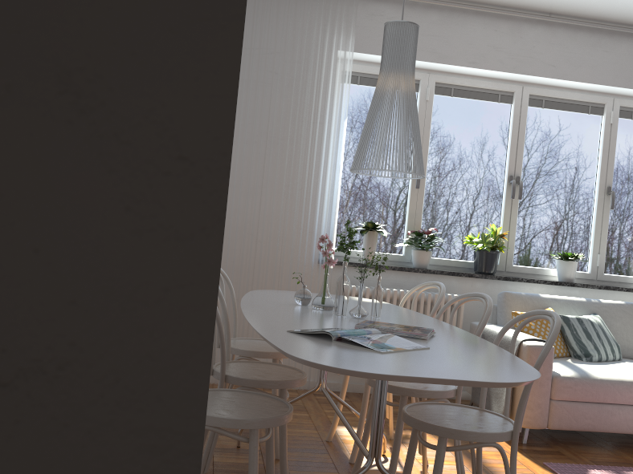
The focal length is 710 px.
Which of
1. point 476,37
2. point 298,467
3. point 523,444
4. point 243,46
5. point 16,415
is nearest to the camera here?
point 16,415

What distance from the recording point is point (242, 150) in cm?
496

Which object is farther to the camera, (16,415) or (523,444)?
(523,444)

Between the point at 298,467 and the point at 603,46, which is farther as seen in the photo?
the point at 603,46

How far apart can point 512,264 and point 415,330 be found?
10.2ft

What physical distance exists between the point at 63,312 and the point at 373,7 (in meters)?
5.13

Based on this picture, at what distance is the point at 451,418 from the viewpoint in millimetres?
2529

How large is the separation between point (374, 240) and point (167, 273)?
4865 millimetres

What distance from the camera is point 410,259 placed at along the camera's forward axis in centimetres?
543

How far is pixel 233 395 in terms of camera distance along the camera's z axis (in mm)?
2550

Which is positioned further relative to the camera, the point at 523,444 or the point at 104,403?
the point at 523,444

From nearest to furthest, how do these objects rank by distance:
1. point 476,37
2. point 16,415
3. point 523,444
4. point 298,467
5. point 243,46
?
1. point 16,415
2. point 298,467
3. point 523,444
4. point 243,46
5. point 476,37

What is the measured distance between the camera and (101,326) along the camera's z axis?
323 millimetres

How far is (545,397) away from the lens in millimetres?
4173

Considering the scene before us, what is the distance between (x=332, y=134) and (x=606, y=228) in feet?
7.75

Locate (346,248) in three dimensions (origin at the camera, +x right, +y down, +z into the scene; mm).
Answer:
(129, 48, 3048)

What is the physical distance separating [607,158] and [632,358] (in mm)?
1603

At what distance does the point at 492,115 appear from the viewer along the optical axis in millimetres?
5549

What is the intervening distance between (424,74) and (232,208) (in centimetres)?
182

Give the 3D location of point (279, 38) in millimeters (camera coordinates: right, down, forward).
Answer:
(-257, -1398, 4977)

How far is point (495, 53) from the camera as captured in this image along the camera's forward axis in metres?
5.28

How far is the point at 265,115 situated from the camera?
195 inches

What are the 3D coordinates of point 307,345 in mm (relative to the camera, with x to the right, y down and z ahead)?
(-28, 331, 2182)
